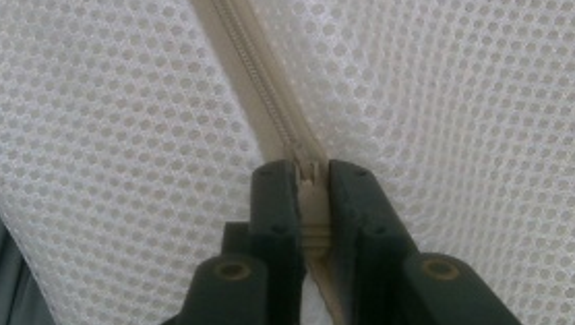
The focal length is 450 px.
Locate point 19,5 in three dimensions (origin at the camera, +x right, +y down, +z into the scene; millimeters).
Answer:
(-60, -35, 98)

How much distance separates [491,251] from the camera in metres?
0.114

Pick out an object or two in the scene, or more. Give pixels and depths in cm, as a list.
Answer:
- zipper (267, 112): 9.6 cm

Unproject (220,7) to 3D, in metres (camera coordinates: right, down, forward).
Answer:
(-0.014, -0.033, 0.095)

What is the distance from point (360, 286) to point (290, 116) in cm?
4.0

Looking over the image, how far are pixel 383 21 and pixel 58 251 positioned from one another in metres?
0.089

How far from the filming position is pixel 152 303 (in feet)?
0.311

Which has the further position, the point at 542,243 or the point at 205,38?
the point at 542,243

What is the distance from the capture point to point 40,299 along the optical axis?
0.210 metres

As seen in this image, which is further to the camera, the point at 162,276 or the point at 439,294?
the point at 162,276

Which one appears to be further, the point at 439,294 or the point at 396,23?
the point at 396,23

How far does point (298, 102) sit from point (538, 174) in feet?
0.212

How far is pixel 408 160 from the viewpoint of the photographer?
10.4 centimetres

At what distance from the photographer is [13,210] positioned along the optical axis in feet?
0.324

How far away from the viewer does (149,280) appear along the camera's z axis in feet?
0.311

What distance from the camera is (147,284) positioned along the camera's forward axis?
0.095 metres

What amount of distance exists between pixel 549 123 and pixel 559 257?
3.3cm

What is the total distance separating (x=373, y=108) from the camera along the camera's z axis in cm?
9.9
